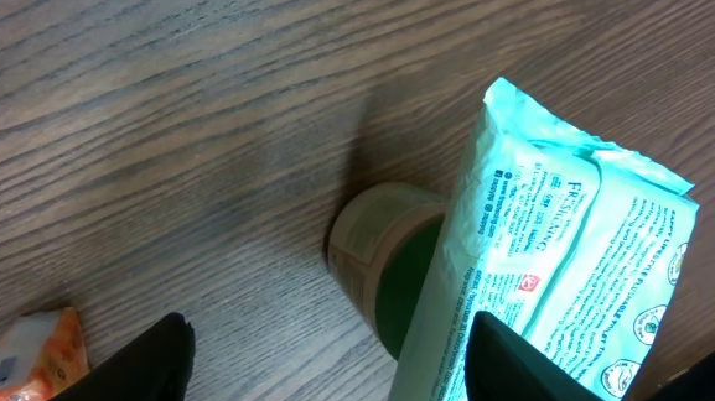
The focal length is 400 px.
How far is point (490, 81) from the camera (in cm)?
21.2
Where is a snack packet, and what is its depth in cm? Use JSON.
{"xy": [34, 365], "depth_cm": 13.8}
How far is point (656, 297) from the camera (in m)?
0.11
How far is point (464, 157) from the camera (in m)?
0.11
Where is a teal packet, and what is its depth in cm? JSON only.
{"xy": [568, 225], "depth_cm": 10.4}
